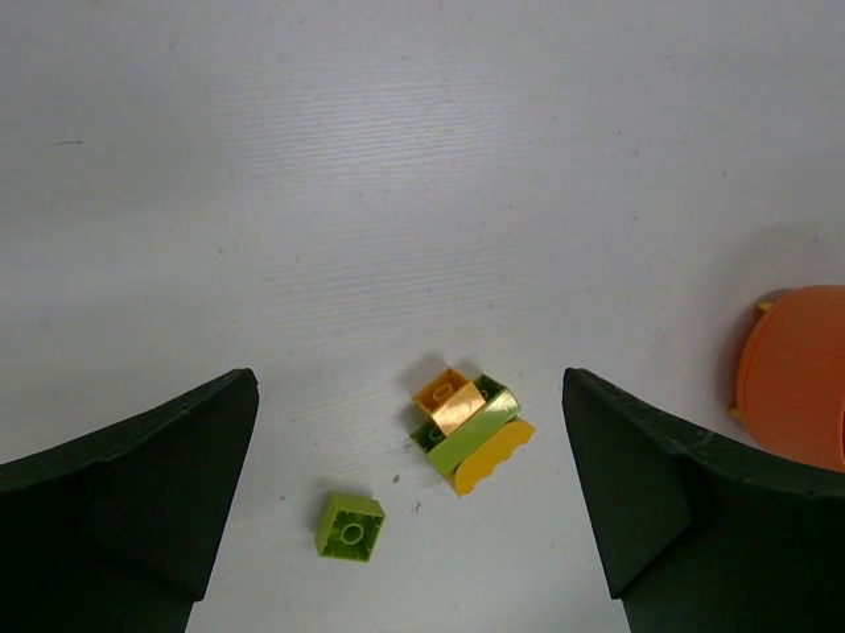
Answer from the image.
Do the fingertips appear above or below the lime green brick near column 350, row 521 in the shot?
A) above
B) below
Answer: A) above
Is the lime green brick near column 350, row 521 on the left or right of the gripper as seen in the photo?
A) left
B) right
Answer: A) left
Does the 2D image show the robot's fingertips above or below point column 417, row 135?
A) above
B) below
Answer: B) below
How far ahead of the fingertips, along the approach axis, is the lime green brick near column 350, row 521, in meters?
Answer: 0.019 meters
